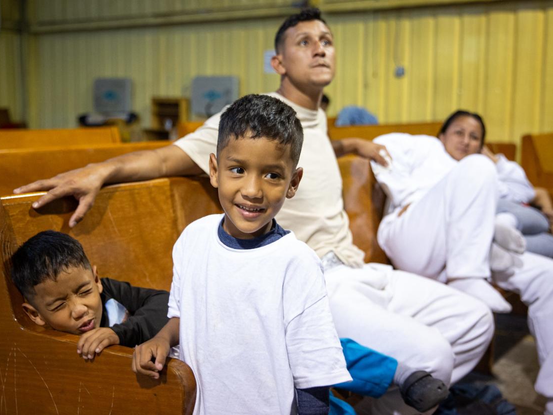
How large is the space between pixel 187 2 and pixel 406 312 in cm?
707

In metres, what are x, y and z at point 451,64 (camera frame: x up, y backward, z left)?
(1.50, -6.56, -1.84)

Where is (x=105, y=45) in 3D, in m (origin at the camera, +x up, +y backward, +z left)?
(2.36, -9.10, 2.48)

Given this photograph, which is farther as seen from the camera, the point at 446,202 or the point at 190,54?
the point at 190,54

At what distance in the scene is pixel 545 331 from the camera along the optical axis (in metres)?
2.39

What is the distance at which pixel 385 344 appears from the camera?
1.82 meters

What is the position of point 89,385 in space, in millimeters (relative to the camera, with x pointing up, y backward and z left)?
(-351, -1234, 368)

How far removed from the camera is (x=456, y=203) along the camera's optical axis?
2.32 m

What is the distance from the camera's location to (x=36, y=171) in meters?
2.26

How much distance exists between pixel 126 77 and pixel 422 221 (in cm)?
732

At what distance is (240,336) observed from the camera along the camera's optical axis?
1.15m

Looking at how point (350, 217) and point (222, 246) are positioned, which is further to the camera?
point (350, 217)

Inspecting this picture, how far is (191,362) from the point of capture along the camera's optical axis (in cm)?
120

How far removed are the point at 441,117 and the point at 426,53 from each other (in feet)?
2.32

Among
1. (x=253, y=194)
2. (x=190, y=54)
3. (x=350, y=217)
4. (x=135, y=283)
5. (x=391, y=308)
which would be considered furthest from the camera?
(x=190, y=54)

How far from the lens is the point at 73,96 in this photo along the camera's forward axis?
9539 mm

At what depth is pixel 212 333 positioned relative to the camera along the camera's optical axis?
3.84ft

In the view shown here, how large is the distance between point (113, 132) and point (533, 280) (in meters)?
2.96

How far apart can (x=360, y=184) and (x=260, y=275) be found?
63.3 inches

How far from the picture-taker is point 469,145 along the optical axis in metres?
3.11

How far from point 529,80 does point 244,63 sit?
3463 millimetres

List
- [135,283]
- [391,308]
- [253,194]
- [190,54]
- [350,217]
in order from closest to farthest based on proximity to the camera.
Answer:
[253,194], [135,283], [391,308], [350,217], [190,54]

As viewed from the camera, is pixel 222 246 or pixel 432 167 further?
pixel 432 167
